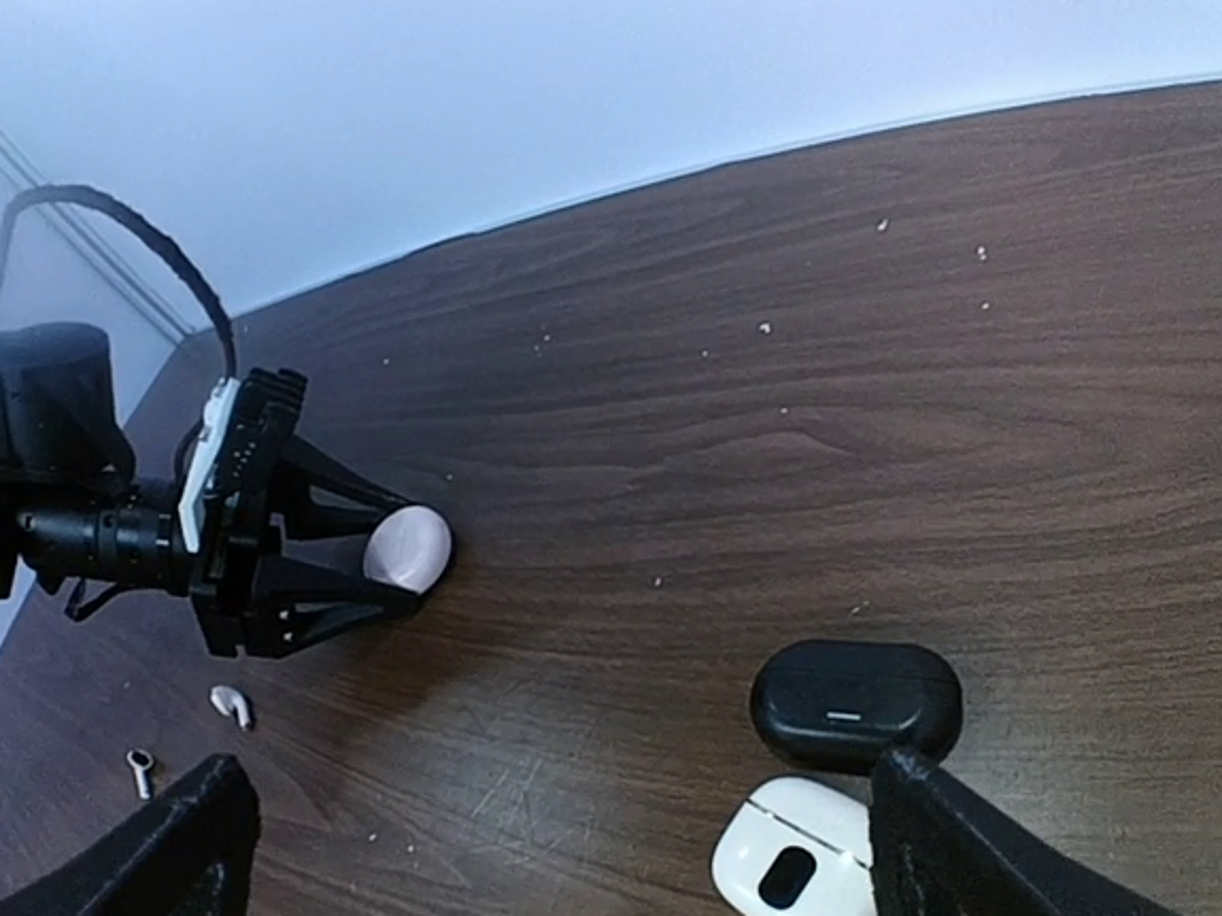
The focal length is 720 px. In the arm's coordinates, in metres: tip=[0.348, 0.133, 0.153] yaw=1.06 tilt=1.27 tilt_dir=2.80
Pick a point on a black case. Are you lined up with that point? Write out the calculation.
Black case: pixel (832, 702)
Where the gripper would land, going straight down: (777, 892)
Offset right in the image ≈ 0.025 m
Offset up in the image ≈ 0.052 m
Image right, in the arm's axes = (cos(yaw), sin(yaw)) = (cos(1.06), sin(1.06)) = (0.489, 0.872)
Image up, in the arm's axes = (-sin(yaw), cos(yaw)) = (-0.872, 0.489)
Move = offset right · image right + offset up · image up = 0.025 · (0.489, 0.872) + 0.052 · (-0.872, 0.489) = (-0.033, 0.047) m
Goal = tip + move = (0.348, 0.133) + (-0.033, 0.047) = (0.315, 0.180) m
Distance to move = √((-0.033)² + 0.047²) = 0.057 m
Lined up (within 0.02 m)? 0.057 ≥ 0.02, so no
